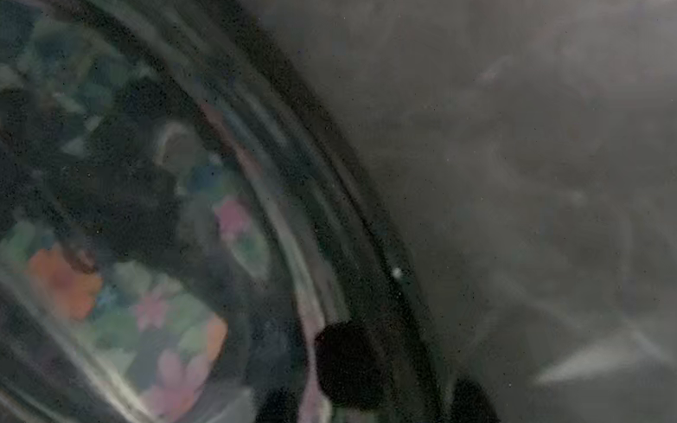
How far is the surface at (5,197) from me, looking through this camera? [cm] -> Roughly 10.2 cm.
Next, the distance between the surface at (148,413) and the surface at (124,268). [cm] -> Just about 3.0 cm.
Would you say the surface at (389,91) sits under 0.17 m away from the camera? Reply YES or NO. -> YES
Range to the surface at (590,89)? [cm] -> It's about 6.4 cm away.
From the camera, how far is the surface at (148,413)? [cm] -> Somewhere near 11.5 cm.
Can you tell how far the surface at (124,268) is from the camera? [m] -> Estimated at 0.099 m.
